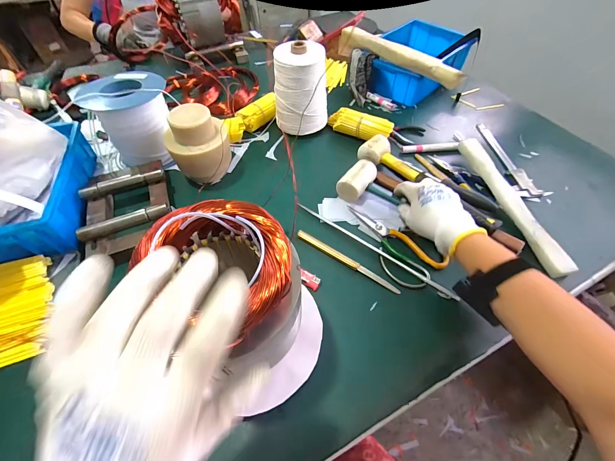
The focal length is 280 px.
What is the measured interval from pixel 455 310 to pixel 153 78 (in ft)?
2.214

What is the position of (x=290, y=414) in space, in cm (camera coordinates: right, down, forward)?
(-2.1, 22.4, 34.5)

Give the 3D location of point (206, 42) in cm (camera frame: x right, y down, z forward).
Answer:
(-27.5, -51.1, 77.3)

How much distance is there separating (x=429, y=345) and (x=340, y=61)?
83.1cm

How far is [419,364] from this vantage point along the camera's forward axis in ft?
1.237

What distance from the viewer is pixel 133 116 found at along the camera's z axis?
52.9cm

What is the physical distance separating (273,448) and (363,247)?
0.975ft

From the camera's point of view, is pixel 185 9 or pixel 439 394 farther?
pixel 439 394

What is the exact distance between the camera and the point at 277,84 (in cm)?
58.6

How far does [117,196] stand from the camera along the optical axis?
0.541m

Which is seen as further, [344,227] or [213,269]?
[344,227]

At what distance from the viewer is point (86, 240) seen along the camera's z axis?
0.442 m

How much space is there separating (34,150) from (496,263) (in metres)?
0.666

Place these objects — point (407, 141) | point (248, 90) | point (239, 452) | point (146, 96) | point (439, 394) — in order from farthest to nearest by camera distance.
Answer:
1. point (439, 394)
2. point (248, 90)
3. point (407, 141)
4. point (146, 96)
5. point (239, 452)

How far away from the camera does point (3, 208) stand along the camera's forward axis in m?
0.425

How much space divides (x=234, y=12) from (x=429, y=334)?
0.954 m

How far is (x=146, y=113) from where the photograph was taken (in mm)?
540

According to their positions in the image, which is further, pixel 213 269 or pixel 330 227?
pixel 330 227

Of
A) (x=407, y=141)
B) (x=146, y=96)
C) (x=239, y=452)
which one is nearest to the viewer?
(x=239, y=452)

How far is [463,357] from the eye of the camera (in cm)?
38.0

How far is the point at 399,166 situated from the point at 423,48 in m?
0.567

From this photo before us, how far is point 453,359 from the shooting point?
14.92 inches

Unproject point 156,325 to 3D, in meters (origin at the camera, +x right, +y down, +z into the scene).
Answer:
(-0.080, 0.050, 0.151)
